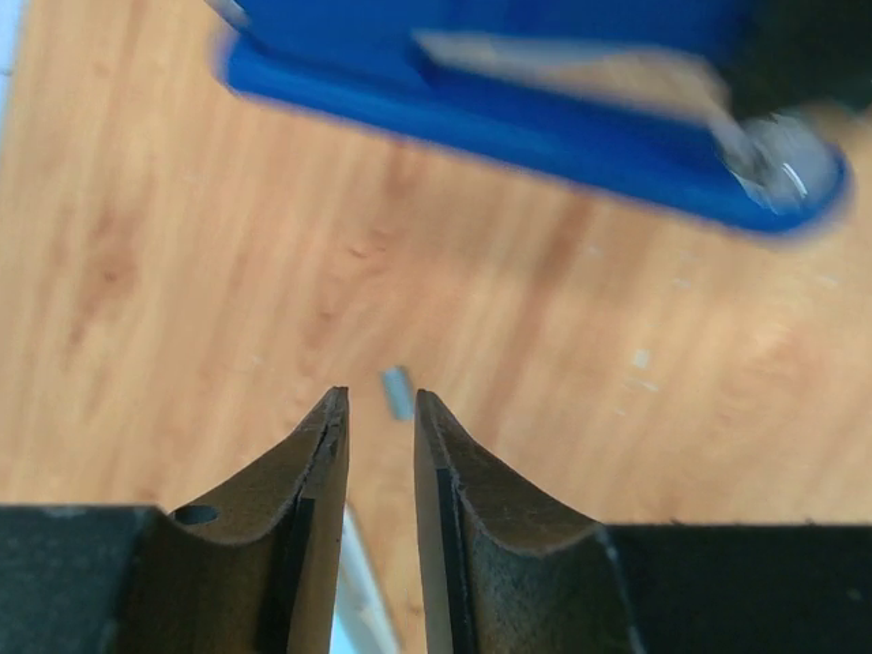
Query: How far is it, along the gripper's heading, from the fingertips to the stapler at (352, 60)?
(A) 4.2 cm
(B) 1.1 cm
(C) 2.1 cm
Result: (A)
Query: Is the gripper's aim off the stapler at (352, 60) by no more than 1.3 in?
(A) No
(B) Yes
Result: (A)
